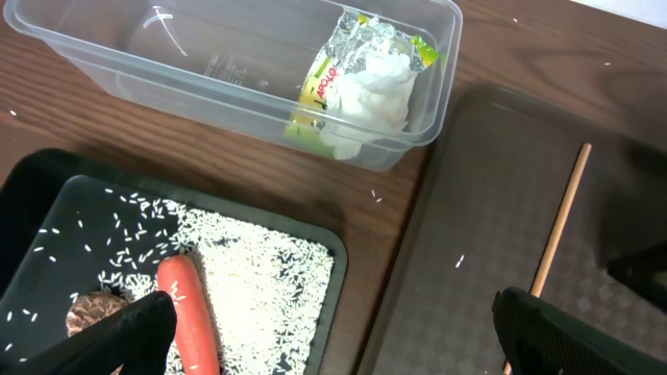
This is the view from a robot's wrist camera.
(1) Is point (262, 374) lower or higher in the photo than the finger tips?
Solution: lower
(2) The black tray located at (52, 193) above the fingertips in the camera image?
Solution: yes
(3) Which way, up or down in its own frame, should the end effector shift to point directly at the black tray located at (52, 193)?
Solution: down
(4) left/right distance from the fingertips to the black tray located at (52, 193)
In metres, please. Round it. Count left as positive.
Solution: +0.24
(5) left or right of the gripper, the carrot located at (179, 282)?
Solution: left
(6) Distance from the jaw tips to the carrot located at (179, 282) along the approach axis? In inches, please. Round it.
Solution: 5
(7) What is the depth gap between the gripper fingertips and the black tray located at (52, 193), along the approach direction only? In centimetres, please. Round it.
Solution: 19
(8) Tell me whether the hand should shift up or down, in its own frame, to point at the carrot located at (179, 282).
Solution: down
